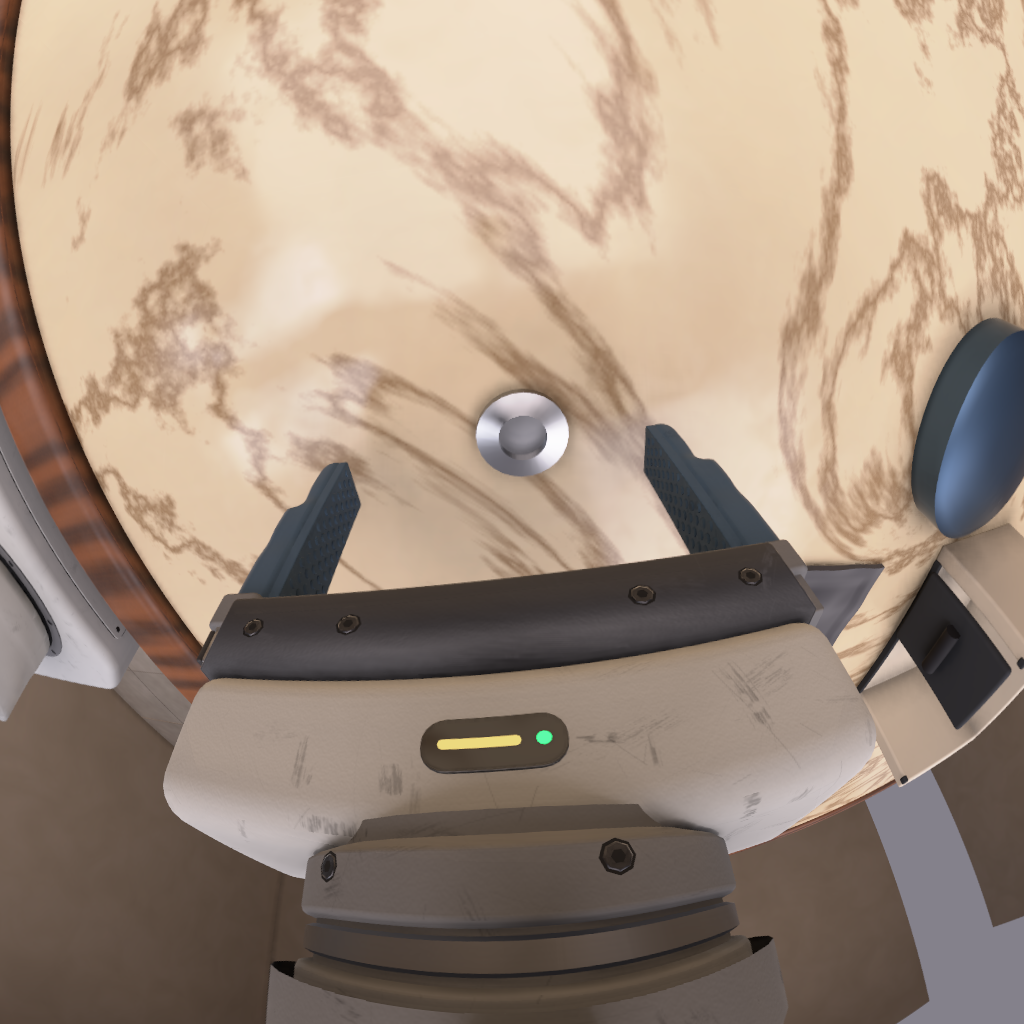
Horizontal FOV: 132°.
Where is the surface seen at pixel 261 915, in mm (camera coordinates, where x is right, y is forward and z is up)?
(-1996, 2095, -3215)

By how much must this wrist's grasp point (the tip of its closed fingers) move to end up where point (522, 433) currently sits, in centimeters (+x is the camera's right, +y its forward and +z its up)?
(1.0, 2.0, 1.5)

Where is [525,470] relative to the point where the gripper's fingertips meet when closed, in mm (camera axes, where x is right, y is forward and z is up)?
(11, 26, 0)

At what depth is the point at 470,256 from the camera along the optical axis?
0.14 metres

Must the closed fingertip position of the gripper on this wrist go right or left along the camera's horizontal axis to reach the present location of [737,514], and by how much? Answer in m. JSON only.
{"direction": "right", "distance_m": 0.064}

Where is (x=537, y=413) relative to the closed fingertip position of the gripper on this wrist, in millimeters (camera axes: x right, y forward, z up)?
(15, 11, 22)

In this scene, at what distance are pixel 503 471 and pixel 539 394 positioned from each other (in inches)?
1.45

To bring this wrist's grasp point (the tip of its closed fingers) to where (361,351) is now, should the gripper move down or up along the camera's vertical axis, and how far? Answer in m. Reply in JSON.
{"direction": "up", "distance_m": 0.046}

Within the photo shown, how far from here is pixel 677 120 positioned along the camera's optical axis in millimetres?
112

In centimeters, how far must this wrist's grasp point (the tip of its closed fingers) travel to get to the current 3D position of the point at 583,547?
8.0

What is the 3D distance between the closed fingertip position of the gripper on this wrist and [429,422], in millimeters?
39

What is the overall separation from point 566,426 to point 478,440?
3.6 centimetres

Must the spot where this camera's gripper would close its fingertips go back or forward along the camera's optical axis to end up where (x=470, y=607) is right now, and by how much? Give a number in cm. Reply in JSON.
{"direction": "back", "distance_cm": 8.9}

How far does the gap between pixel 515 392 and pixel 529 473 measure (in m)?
0.04

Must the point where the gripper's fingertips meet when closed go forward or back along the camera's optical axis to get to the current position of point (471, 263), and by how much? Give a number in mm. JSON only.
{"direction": "back", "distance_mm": 18}

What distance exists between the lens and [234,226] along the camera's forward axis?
0.12m

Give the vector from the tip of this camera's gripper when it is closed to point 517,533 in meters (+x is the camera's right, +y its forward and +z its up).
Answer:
(0.008, 0.052, -0.028)

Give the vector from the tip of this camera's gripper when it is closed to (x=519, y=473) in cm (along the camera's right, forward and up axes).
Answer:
(0.9, 2.7, -0.1)

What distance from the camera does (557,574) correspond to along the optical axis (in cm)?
7.8

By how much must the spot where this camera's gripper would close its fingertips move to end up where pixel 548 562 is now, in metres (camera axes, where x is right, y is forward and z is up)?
(0.024, 0.063, -0.043)
